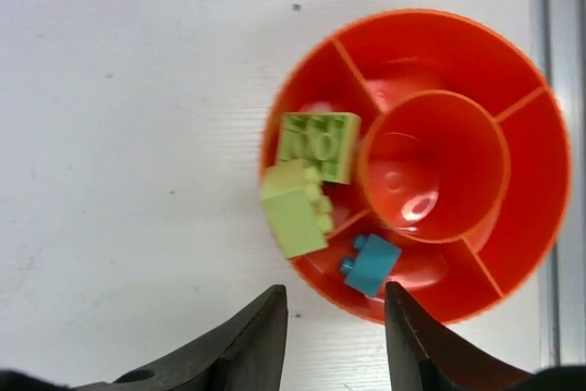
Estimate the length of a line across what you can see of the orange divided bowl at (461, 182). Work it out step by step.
Real size: about 15.1 cm
Edge pixels: (367, 17), (469, 315)
Apparent size = sqrt((469 - 367)^2 + (315 - 17)^2) = 315 px
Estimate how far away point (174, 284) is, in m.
0.285
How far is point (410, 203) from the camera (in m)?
0.275
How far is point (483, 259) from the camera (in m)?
0.235
